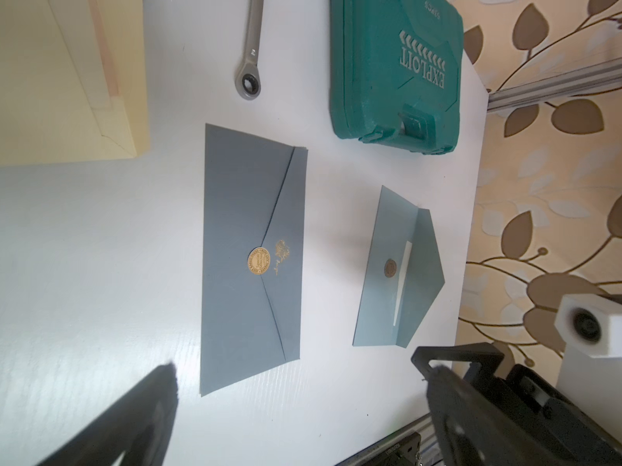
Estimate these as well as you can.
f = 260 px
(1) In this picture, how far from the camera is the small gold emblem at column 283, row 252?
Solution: Roughly 274mm
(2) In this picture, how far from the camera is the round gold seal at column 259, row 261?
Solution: Roughly 255mm
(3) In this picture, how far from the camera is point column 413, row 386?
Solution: Roughly 492mm
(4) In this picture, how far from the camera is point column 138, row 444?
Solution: Roughly 77mm
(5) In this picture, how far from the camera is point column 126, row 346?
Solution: Roughly 188mm
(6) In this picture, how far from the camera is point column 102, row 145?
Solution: Roughly 170mm
